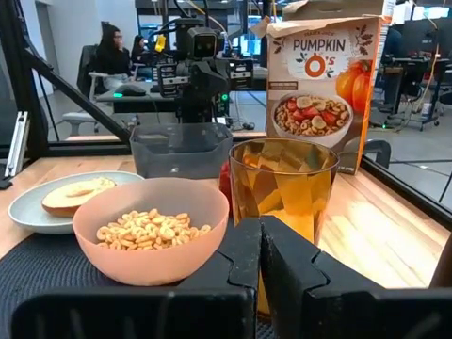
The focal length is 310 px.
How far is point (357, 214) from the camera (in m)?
0.478
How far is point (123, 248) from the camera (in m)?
0.332
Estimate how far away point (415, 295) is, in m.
0.034
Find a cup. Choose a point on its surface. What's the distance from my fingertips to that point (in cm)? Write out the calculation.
Where the fingertips would meet: pixel (262, 223), depth ~ 10.9 cm
Cup: pixel (274, 156), depth ~ 28.5 cm
Forward = object depth - fingertip depth = 28.5 - 10.9 = 17.6 cm
Right of the fingertips ~ 2.8 cm
Down from the fingertips ~ -3.3 cm
Straight-line distance = sqrt(forward**2 + right**2 + down**2) = sqrt(17.6**2 + 2.8**2 + (-3.3)**2) = 18.1 cm
